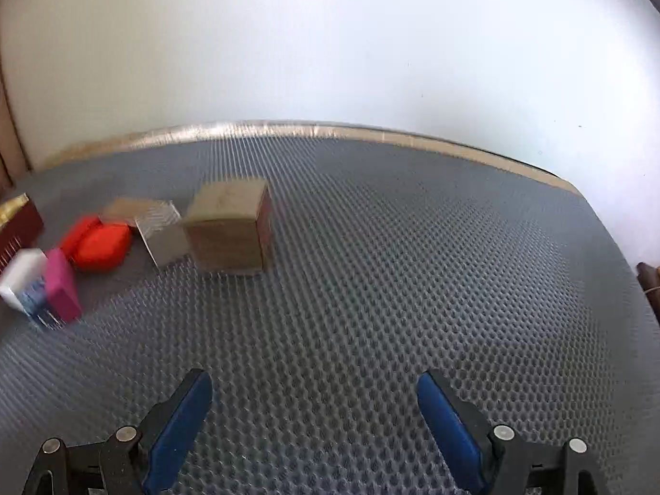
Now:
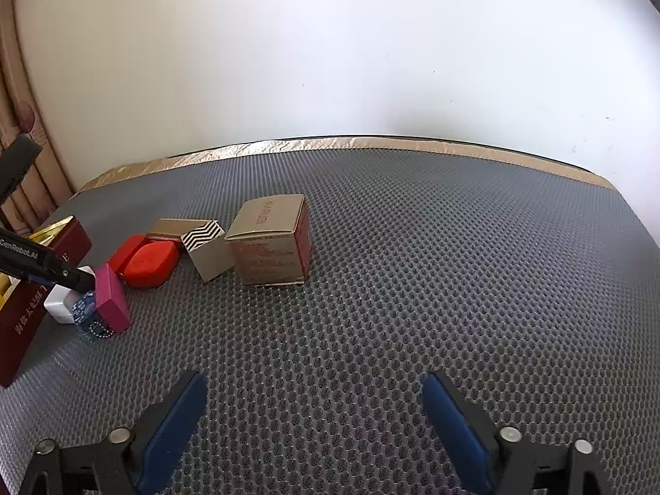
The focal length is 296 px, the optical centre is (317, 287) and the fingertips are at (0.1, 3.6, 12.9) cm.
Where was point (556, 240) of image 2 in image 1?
[522, 240]
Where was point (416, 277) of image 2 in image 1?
[379, 270]
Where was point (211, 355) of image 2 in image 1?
[167, 348]
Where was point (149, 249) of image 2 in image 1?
[101, 232]
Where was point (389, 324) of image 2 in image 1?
[351, 318]
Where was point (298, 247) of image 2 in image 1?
[258, 235]
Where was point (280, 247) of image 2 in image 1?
[240, 233]
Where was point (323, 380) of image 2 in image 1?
[283, 376]
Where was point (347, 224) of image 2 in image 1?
[308, 213]
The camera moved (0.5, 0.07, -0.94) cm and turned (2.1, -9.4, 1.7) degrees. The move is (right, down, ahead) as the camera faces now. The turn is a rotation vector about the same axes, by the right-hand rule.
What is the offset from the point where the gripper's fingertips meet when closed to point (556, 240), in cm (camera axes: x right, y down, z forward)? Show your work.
Same point in image 1: (522, 240)
Lens distortion: too large to triangulate
Depth by eye ≈ 21.2 cm
Right of the camera ≈ 23.0 cm
Down from the camera ≈ -4.6 cm
Offset = (right, down, depth) - fingertips = (23.0, -4.6, 21.2) - (0.1, 3.6, 12.9) = (22.9, -8.2, 8.3) cm
If I closed now, would that point be between the fingertips? no
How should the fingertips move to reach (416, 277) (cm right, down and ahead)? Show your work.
Same point in image 1: (379, 270)
Lens distortion: too large to triangulate
Depth by eye ≈ 20.0 cm
Right of the camera ≈ 7.0 cm
Down from the camera ≈ -0.7 cm
Offset = (right, down, depth) - fingertips = (7.0, -0.7, 20.0) - (0.1, 3.6, 12.9) = (6.9, -4.3, 7.1) cm
If I closed now, would that point be between the fingertips? no
